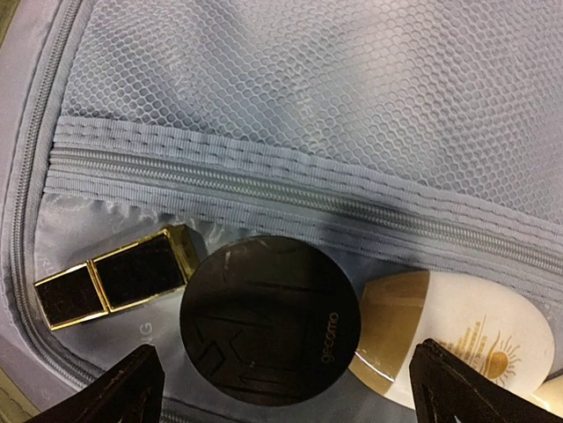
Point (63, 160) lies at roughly 4 inches from the camera.
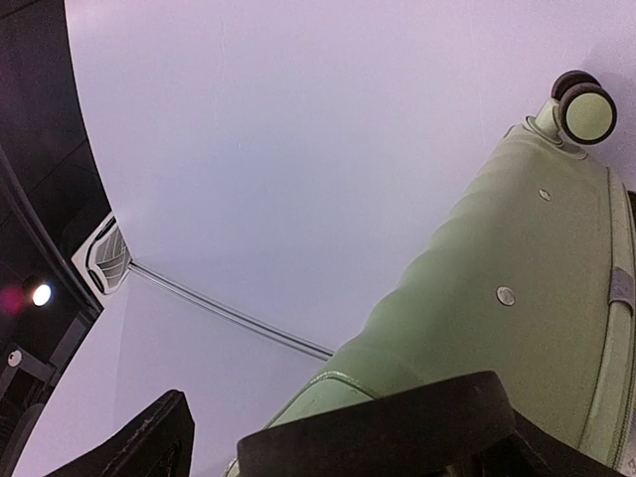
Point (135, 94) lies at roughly 19 inches from the camera.
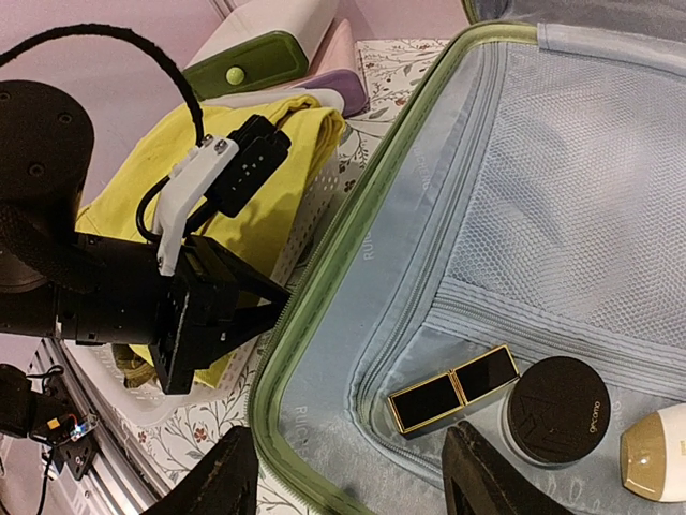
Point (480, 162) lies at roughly 10 inches from the camera.
